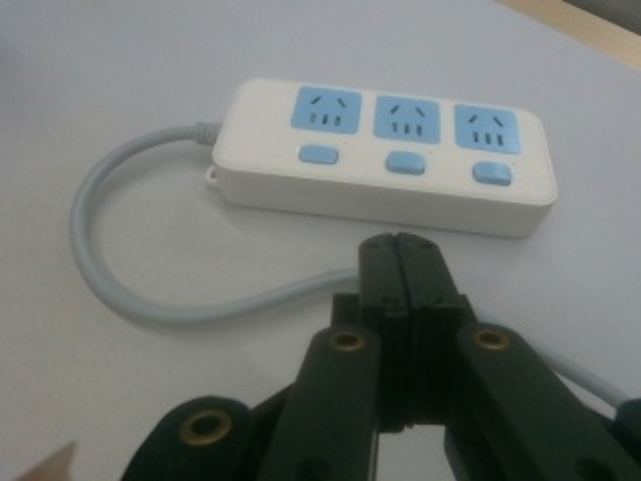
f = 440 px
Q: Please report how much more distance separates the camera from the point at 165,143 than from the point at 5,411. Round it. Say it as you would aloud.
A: eight centimetres
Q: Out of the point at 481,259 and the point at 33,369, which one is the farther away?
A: the point at 481,259
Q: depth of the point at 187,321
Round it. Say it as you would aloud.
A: nineteen centimetres
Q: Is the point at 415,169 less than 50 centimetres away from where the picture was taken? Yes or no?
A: yes
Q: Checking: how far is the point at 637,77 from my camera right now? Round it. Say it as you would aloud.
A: thirty centimetres
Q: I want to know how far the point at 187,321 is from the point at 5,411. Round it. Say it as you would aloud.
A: seven centimetres
